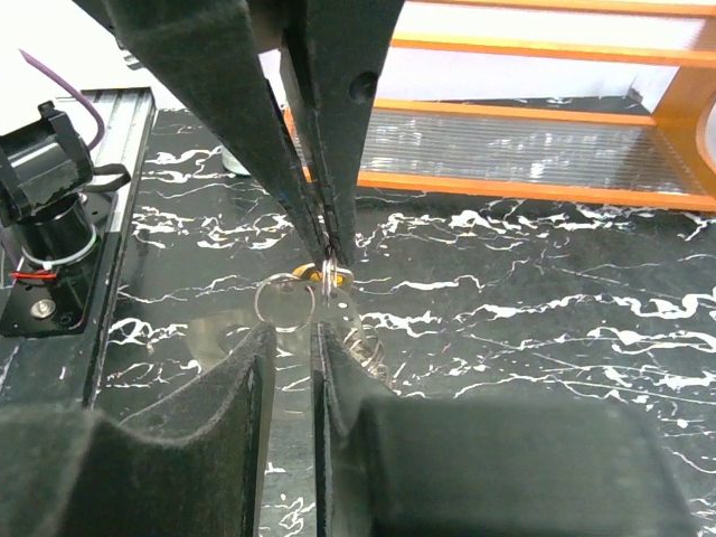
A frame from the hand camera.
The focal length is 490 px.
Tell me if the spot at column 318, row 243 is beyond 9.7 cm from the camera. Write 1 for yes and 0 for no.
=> 1
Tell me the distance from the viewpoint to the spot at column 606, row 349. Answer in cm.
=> 43.3 cm
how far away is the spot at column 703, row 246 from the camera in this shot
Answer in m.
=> 0.539 m
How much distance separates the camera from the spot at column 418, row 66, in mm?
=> 691 mm
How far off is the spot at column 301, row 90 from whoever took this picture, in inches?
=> 4.7 in
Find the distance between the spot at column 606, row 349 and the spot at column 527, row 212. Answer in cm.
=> 18.0 cm
